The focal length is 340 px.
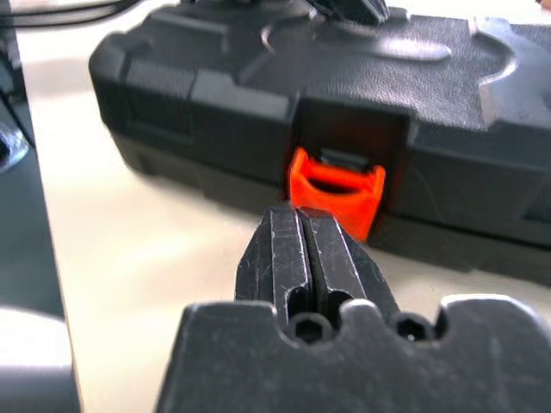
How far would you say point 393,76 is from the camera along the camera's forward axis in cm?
12.5

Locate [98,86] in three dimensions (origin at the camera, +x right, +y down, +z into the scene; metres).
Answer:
(-0.069, -0.047, 0.138)

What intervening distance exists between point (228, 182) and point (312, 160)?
37 millimetres

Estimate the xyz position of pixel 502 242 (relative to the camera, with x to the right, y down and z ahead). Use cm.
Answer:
(7.6, 1.3, 10.9)

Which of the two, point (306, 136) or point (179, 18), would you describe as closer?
point (306, 136)

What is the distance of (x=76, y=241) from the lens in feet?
0.487

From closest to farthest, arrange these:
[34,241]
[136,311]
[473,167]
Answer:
1. [473,167]
2. [136,311]
3. [34,241]

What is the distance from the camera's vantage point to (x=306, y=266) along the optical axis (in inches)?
2.60

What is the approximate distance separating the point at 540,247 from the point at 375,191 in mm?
55

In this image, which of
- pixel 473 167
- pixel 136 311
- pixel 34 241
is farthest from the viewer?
pixel 34 241

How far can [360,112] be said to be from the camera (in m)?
0.111

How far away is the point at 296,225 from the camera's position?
8.0cm

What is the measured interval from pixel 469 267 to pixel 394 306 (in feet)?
0.273

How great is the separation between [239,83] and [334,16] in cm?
8.7

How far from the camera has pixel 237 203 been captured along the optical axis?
150 millimetres

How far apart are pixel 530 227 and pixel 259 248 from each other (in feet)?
0.291

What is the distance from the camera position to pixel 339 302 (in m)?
0.062

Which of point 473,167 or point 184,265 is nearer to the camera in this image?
point 473,167

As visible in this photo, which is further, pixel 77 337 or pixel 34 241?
pixel 34 241

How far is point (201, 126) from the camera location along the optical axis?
0.414ft

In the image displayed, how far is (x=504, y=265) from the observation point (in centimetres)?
12.0

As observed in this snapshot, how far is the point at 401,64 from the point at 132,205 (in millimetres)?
136

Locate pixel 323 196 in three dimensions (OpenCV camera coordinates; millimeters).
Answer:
(18, -2, 115)
